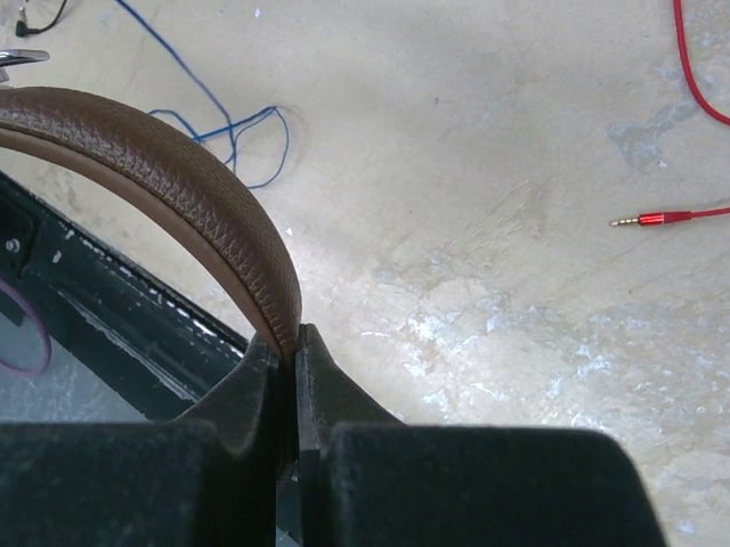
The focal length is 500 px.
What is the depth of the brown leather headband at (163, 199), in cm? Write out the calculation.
Real size ~ 7.8 cm
Opposite edges: (4, 90), (299, 293)
Size in pixels = sqrt((299 - 4)**2 + (293 - 90)**2) = 358 px
Distance from the camera = focal length * real size / size in pixels = 500 * 7.8 / 358 = 10.9 cm
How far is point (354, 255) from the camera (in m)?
0.364
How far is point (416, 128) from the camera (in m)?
0.334
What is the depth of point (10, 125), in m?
0.100
